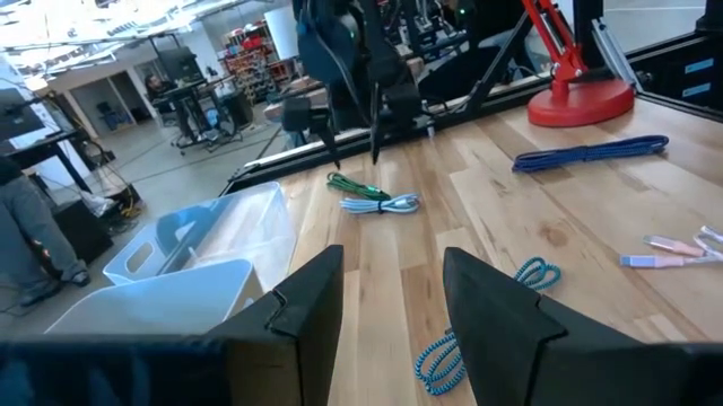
Relative to the jaws, the side-to-side position of the white bin at (x=182, y=302) is 19 cm to the left.
The gripper's remaining advance to be level with the white bin at (x=182, y=302) is 21 cm.
